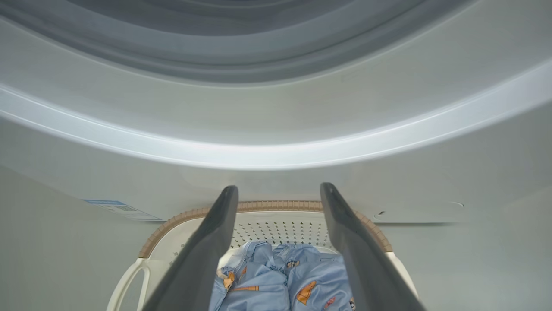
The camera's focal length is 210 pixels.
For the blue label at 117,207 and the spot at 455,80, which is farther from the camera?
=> blue label at 117,207
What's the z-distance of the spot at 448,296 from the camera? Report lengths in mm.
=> 325
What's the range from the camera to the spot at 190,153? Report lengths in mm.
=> 185
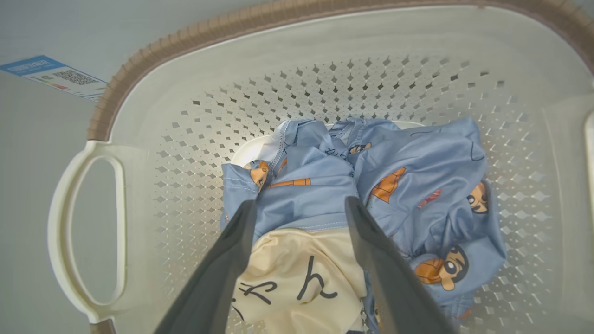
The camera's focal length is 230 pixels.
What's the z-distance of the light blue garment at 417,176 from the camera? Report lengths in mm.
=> 181
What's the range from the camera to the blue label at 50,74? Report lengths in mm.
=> 188
